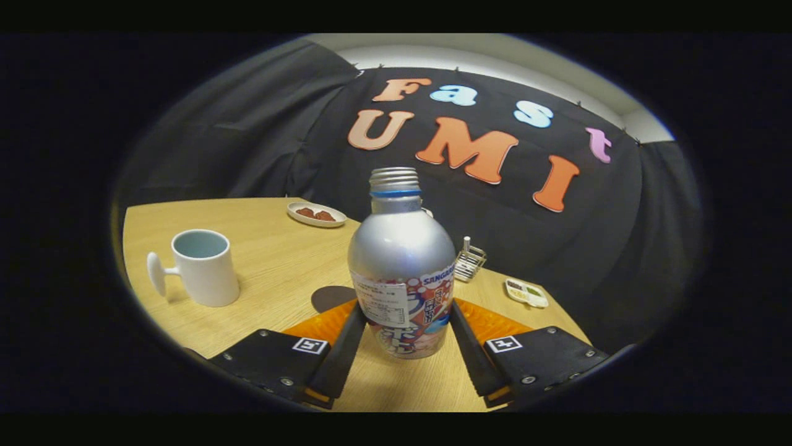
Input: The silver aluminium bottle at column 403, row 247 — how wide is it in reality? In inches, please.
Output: 2.4
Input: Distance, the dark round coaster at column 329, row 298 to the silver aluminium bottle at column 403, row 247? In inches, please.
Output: 9.4
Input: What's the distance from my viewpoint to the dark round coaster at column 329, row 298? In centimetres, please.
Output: 28.3
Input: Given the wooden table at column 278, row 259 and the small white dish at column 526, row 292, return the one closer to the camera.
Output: wooden table
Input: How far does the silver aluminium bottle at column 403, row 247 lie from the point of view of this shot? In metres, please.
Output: 0.101
